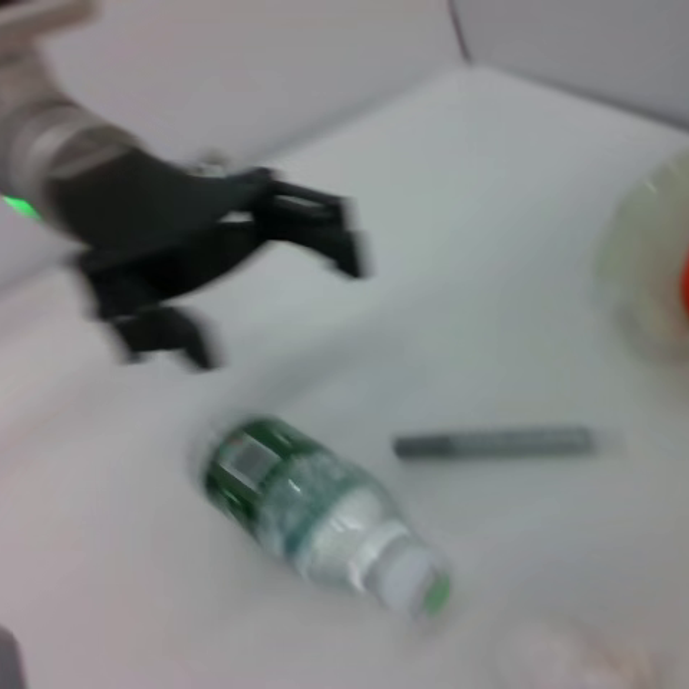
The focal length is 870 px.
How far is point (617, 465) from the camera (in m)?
0.449
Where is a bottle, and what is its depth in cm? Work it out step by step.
Pixel: (316, 510)
Endpoints: (293, 566), (364, 470)
Size in the image = √((364 - 293)² + (566 - 470)²) = 119 px
True size ≈ 5.6 cm
Depth = focal length · true size / size in the image = 870 · 5.6 / 119 = 40.9 cm
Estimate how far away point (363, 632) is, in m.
0.415
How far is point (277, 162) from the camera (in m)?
0.881
